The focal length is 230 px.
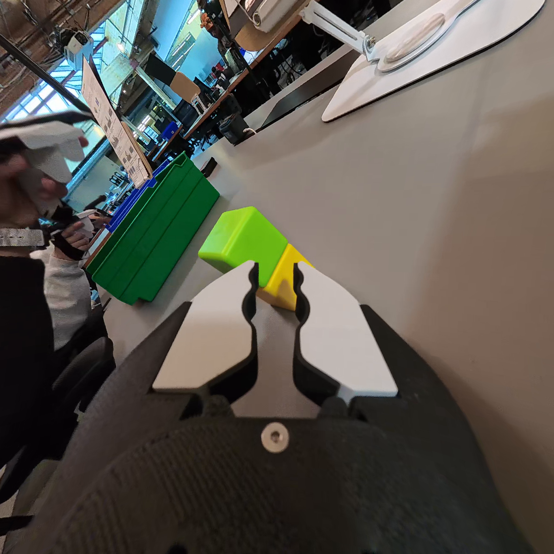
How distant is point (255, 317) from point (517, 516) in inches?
7.17

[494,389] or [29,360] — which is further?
[29,360]

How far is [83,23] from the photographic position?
451.6 centimetres

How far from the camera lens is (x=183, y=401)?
0.061 m

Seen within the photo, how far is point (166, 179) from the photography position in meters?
0.419

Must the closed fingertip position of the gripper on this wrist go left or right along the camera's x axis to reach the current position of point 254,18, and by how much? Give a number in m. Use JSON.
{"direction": "left", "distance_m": 0.025}

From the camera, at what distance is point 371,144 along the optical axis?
0.246 meters

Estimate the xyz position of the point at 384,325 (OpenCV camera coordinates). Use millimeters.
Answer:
(40, 18, 86)

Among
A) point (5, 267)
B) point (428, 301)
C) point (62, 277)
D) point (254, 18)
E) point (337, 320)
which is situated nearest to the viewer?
point (337, 320)

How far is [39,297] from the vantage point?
323 mm

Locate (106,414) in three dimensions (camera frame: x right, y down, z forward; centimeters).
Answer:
(-4.2, 3.4, 5.8)

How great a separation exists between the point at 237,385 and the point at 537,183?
0.187m

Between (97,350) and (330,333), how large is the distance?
437mm

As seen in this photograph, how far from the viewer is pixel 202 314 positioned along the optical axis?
0.089 m

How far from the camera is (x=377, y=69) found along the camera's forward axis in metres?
0.317

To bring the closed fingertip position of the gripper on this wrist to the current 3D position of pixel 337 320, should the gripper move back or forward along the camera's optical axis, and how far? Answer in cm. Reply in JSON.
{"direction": "back", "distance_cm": 5.8}

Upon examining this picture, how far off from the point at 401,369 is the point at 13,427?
48.9 cm

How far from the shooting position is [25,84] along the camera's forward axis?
13.989 ft

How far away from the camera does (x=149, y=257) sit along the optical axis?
0.419 meters

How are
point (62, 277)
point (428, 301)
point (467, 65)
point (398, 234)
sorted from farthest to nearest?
point (62, 277) → point (467, 65) → point (398, 234) → point (428, 301)

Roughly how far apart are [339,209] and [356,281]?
89 mm

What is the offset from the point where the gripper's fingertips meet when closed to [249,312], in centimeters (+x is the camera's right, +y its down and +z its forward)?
(-1.2, 2.2, -4.4)

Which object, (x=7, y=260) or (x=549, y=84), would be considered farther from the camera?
(x=7, y=260)

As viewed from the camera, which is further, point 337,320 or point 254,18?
point 254,18

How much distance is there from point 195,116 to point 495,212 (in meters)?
5.280

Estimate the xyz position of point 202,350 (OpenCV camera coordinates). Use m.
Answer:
(-0.024, 0.024, 0.075)

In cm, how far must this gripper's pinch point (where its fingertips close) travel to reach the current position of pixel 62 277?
64.9
